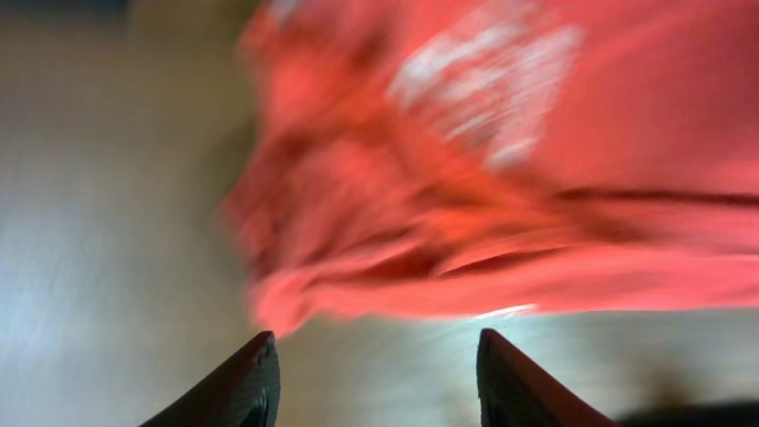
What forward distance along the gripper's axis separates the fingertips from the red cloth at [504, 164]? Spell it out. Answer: Sixteen centimetres.
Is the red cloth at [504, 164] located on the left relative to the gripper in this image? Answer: No.
